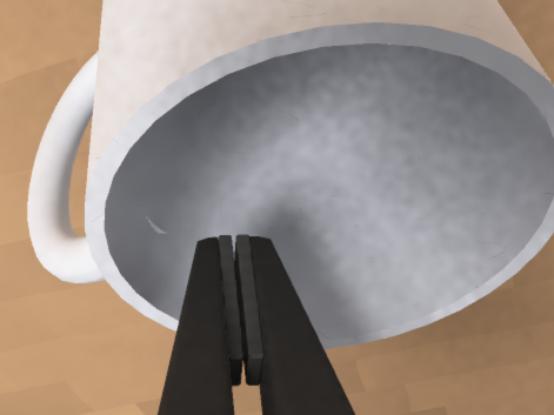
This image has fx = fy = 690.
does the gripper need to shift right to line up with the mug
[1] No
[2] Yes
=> 2
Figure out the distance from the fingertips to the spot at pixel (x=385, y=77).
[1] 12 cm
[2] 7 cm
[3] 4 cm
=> 2
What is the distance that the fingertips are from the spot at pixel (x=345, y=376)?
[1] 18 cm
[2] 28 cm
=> 2
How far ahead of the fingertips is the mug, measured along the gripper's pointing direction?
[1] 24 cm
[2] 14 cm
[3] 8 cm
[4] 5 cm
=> 4
